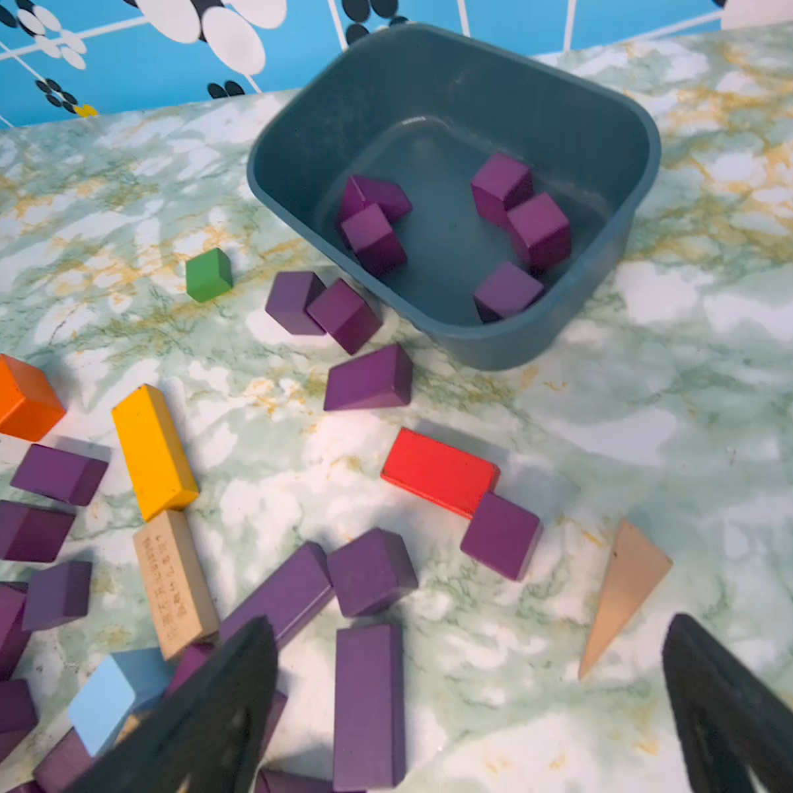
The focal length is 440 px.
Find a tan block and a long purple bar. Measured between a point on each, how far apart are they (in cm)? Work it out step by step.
Tan block: pixel (184, 612), depth ≈ 23.9 cm
Long purple bar: pixel (289, 599), depth ≈ 23.0 cm
Gap across the image ≈ 6.2 cm
Depth gap = 23.9 - 23.0 = 0.9 cm
Total distance = sqrt(gap across the image^2 + depth gap^2) = sqrt(6.2^2 + 0.9^2) = 6.3 cm
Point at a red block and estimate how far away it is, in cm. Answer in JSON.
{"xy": [430, 469], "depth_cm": 23.9}
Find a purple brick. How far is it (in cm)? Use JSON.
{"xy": [373, 571], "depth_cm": 21.0}
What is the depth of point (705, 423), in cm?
23.2
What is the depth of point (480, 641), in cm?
21.6
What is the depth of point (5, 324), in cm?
38.1
